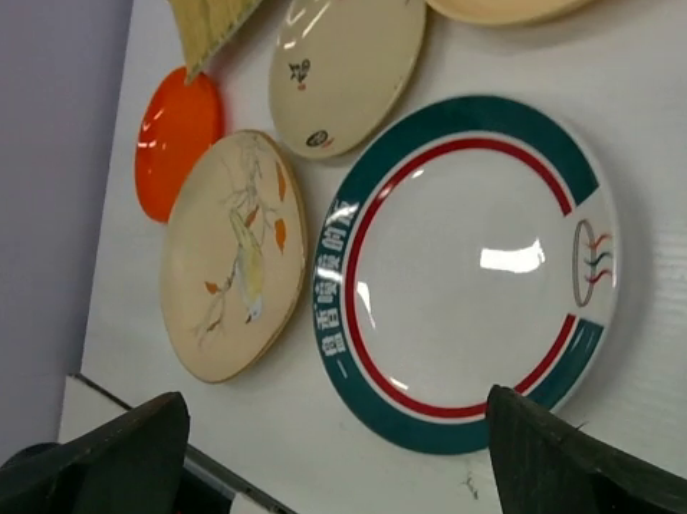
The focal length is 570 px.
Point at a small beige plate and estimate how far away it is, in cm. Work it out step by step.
Location: (233, 259)
Edge pixels: (233, 134), (233, 375)
Apparent size = 375 - 134 = 241 px
True size ≈ 19.4 cm
Depth = focal length × true size / apparent size = 570 × 19.4 / 241 = 45.9 cm
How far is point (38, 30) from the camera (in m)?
0.64
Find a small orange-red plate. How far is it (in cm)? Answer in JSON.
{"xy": [183, 119], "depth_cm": 54.8}
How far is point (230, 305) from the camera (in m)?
0.48
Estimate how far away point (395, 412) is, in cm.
33.9
